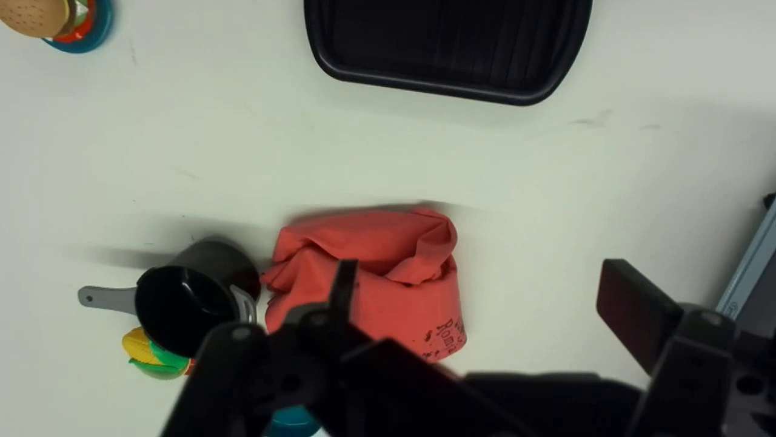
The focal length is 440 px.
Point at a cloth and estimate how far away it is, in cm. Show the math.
Pixel: (406, 309)
Edges: (273, 297), (457, 282)
Size in the image = sqrt((457 - 273)^2 + (297 - 282)^2) = 185 px
Real size: about 21.2 cm
Distance from the camera = focal length * real size / size in the image = 440 * 21.2 / 185 = 50.4 cm
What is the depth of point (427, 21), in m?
0.42
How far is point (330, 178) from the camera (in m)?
0.49
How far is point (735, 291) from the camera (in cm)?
48.1
